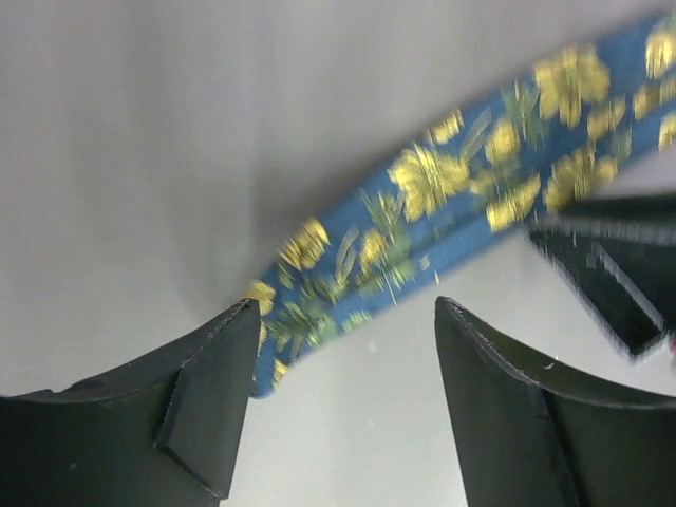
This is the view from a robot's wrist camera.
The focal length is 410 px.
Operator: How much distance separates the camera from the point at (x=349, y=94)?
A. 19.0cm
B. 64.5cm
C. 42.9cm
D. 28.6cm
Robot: A.
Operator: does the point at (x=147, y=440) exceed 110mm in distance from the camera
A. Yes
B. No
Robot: B.
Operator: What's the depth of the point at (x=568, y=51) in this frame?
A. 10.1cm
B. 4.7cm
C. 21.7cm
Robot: C.
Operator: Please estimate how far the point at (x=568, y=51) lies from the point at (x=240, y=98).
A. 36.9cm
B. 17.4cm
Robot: B.
